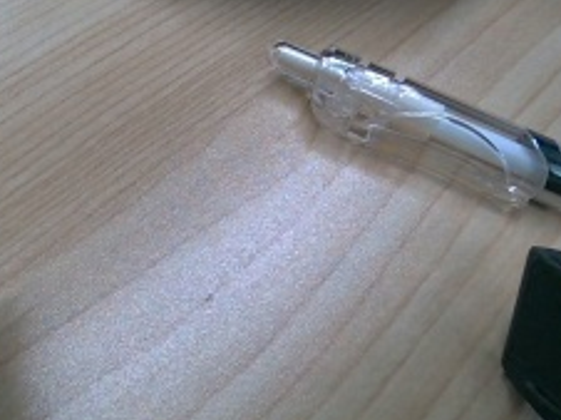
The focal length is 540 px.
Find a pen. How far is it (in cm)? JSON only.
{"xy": [381, 108], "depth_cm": 11.0}
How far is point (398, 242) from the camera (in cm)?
10.6
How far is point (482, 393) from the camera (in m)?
0.094
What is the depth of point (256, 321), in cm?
9.9
